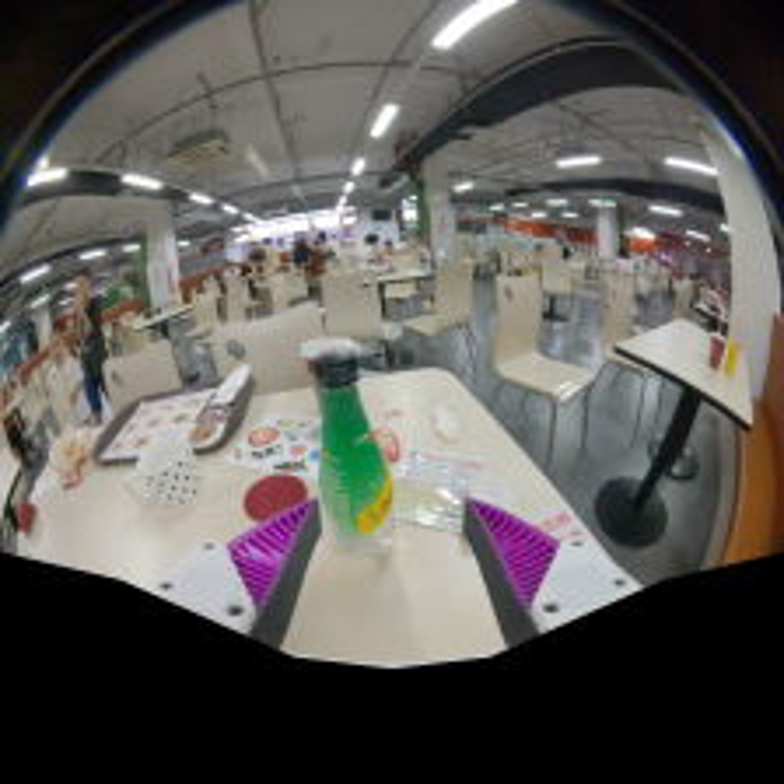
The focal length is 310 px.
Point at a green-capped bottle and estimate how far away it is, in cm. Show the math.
Pixel: (351, 446)
Opposite edges: (322, 450), (377, 443)
Span in the image = sqrt((377 - 322)**2 + (450 - 443)**2) = 55 px
Actual span ~ 3.8 cm
Distance = focal length * actual span / span in the image = 310 * 3.8 / 55 = 21.4 cm
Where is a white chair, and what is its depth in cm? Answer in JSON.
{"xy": [537, 362], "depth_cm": 146.6}
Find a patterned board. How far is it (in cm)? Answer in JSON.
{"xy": [159, 428], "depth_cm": 49.9}
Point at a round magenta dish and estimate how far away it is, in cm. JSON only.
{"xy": [274, 498], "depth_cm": 37.7}
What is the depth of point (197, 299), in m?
2.800
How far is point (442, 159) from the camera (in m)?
5.040
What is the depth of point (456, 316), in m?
2.067
